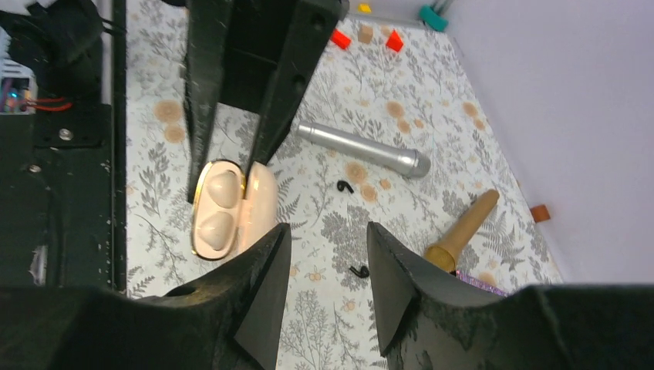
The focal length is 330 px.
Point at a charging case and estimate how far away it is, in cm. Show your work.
Location: (234, 207)
Endpoints: (232, 249), (238, 167)
Span in the image = √((238 − 232)² + (249 − 167)²) = 82 px
Actual span ≈ 4.3 cm
Distance from the camera = focal length × actual span ÷ span in the image = 330 × 4.3 ÷ 82 = 17.3 cm
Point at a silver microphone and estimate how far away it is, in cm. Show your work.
Location: (407, 161)
Endpoints: (298, 125), (428, 168)
Span in the image = √((428 − 298)² + (168 − 125)²) = 137 px
Actual span ≈ 23.0 cm
Distance from the camera = focal length × actual span ÷ span in the image = 330 × 23.0 ÷ 137 = 55.4 cm
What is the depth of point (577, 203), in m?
0.604
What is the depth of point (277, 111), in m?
0.185
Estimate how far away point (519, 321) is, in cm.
3.5
